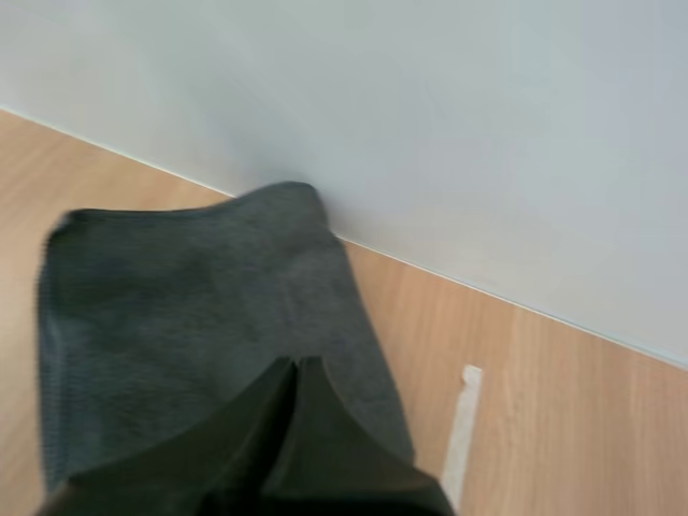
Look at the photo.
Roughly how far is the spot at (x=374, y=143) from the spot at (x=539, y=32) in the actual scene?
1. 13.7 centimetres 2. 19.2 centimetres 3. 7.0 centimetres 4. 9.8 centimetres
4

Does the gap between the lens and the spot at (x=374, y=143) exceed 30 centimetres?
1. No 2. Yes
1

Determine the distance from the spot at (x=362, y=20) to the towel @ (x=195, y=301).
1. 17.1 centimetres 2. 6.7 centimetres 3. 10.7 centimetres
1

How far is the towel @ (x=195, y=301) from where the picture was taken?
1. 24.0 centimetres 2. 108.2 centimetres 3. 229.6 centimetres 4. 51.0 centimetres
1

